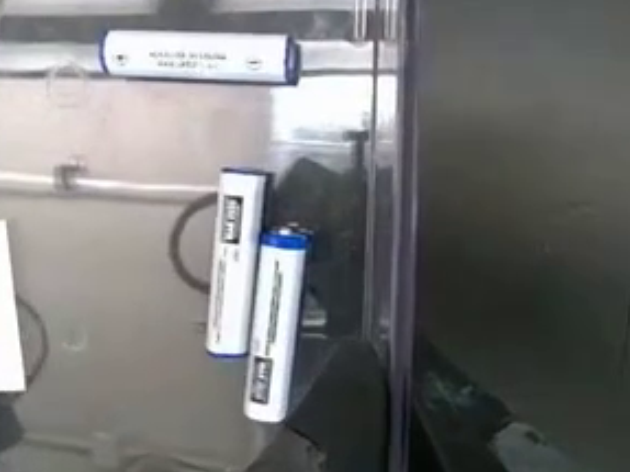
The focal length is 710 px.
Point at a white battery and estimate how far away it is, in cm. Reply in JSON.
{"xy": [284, 242], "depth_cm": 15.2}
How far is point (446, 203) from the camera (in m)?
0.156
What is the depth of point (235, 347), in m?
0.157
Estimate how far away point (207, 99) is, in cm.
15.8
